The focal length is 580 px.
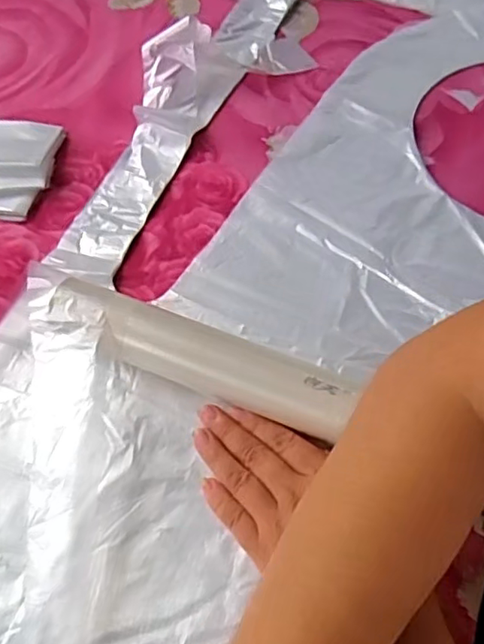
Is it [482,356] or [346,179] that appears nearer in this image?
[482,356]

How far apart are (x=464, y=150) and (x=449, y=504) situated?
0.330 meters

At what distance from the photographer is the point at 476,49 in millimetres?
502

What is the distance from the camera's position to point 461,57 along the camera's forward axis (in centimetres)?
50.1

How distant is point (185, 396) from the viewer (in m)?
0.368

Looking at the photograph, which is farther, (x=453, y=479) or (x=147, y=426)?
(x=147, y=426)

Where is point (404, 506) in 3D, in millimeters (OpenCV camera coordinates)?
(62, 69, 220)

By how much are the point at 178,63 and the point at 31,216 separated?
17.9cm

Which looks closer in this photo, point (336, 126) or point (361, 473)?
point (361, 473)

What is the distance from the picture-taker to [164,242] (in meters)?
0.430

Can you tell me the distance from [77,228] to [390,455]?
30.3 cm

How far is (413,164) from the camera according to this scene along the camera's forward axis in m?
0.448

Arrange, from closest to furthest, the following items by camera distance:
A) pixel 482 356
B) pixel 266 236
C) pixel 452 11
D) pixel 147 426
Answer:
pixel 482 356 → pixel 147 426 → pixel 266 236 → pixel 452 11

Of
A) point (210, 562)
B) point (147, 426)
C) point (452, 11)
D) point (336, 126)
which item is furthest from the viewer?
point (452, 11)

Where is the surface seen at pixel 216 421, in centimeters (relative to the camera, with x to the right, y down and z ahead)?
(-1.4, 5.9, 35.4)

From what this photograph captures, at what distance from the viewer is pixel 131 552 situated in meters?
0.330

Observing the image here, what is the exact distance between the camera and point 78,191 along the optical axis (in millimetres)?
457

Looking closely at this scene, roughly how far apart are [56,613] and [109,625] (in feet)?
0.092

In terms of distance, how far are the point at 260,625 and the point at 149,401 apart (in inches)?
6.79

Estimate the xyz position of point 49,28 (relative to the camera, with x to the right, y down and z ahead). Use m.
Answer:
(-0.181, -0.280, 0.551)

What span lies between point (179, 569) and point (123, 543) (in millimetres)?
35

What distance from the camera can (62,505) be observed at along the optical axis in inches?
12.49

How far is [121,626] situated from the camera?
0.311m
